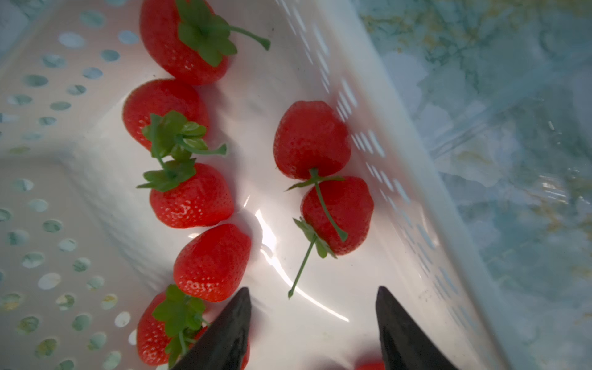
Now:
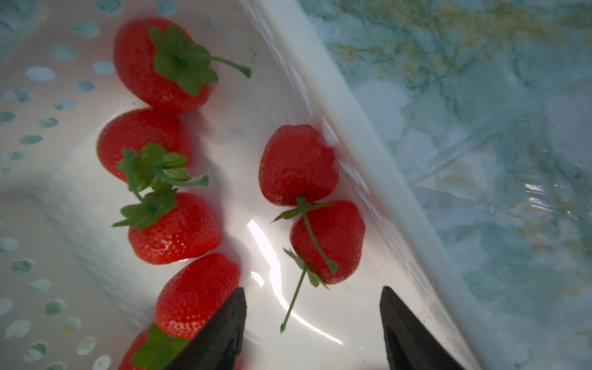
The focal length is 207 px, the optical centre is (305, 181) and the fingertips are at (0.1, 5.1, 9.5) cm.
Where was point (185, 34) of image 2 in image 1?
[207, 5]
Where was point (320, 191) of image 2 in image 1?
[333, 165]
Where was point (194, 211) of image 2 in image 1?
[211, 181]
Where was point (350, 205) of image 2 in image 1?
[360, 181]
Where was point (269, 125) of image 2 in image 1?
[282, 102]
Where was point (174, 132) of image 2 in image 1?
[195, 103]
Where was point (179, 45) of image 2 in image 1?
[201, 15]
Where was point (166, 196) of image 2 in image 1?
[186, 164]
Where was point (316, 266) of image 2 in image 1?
[325, 233]
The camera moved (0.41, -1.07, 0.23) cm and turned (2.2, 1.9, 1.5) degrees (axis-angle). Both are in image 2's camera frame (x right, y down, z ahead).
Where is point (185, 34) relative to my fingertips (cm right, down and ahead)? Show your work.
Same point in image 1: (207, 5)
Lens distortion: small, but non-square pixels can throw off triangulation
Depth by eye: about 10.0 cm
Right of the camera: about -5.8 cm
Down from the camera: about -6.6 cm
From the fingertips = (right, down, depth) - fingertips = (-5.8, -6.6, 10.0) - (0.1, 5.1, 9.5) = (-5.9, -11.7, 0.5) cm
Between the fingers? no
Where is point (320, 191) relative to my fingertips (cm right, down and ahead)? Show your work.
Same point in image 1: (333, 165)
Lens distortion: small, but non-square pixels can throw off triangulation
Depth by eye: about 10.5 cm
Right of the camera = (x - centre x) * depth / focal length = (320 - 305) * 10.5 / 207 = 0.8 cm
Down from the camera = (y - centre y) * depth / focal length = (191 - 181) * 10.5 / 207 = 0.5 cm
From the fingertips = (right, down, depth) - fingertips = (0.8, 0.5, 10.5) - (0.1, 5.1, 9.5) = (0.7, -4.6, 1.0) cm
Between the fingers? no
